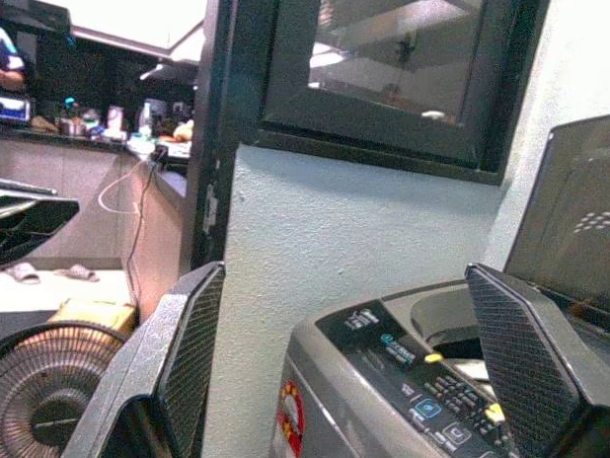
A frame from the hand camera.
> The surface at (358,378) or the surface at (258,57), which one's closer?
Of the surface at (358,378) and the surface at (258,57), the one nearer the lens is the surface at (358,378).
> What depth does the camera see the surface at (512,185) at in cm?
Along the camera's viewing axis, the surface at (512,185) is 82.6 cm out.
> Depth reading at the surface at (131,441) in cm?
In this image, the depth of the surface at (131,441) is roughly 6.8 cm.
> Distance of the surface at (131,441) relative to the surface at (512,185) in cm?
The segment joining the surface at (512,185) and the surface at (131,441) has a length of 89.6 cm.
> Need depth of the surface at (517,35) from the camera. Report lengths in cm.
The picture puts the surface at (517,35) at a depth of 76.7 cm.
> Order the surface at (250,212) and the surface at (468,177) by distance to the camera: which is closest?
When the surface at (250,212) and the surface at (468,177) are compared by distance to the camera, the closer is the surface at (250,212).
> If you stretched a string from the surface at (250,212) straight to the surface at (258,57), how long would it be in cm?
The surface at (250,212) and the surface at (258,57) sit about 20.6 cm from each other.
